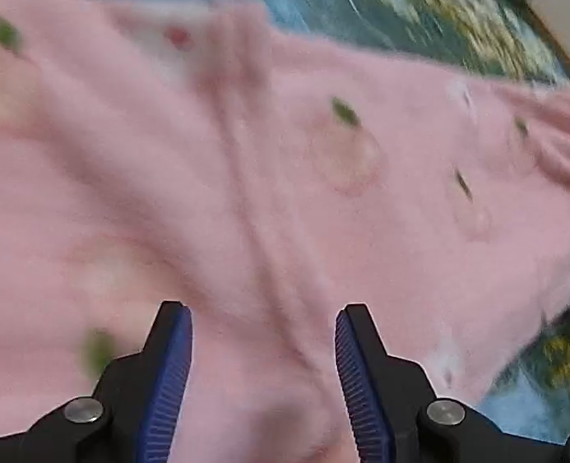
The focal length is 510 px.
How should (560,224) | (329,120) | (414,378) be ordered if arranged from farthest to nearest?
(560,224), (329,120), (414,378)

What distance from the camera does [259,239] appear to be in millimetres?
161

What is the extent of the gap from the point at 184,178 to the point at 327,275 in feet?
0.209

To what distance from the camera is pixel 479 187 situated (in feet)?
0.961

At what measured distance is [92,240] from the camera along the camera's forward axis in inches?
5.30

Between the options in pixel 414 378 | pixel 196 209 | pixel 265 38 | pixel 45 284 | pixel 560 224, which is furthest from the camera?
pixel 560 224

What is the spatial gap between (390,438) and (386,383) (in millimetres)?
15

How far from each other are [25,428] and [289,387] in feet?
0.258

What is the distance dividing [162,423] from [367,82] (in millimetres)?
229

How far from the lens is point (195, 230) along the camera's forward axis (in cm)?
15.0

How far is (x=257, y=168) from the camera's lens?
0.558 feet

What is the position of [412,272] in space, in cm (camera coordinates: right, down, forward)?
(5.6, 1.9, 21.7)

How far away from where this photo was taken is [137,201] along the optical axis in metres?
0.143

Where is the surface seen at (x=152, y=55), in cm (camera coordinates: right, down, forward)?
(-4.5, -6.0, 16.2)

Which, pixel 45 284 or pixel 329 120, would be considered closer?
pixel 45 284

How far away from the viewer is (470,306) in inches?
8.85

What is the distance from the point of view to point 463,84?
1.134 feet

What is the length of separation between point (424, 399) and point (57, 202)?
0.107 metres

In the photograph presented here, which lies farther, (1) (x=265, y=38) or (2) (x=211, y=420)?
(1) (x=265, y=38)

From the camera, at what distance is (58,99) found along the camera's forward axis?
5.45 inches

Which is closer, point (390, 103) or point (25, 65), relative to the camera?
point (25, 65)

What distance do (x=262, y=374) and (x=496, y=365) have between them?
0.450 ft

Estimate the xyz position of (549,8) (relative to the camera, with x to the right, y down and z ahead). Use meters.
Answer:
(1.216, -0.972, 1.903)
